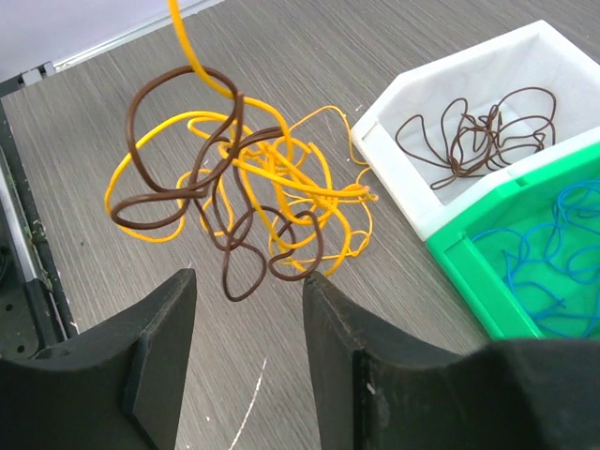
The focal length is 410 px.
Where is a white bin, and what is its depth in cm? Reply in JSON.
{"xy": [532, 56], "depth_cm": 35.0}
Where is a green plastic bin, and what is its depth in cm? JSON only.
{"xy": [515, 206], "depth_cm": 29.7}
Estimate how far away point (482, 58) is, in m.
0.338
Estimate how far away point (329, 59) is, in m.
0.454
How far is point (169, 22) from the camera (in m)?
0.514
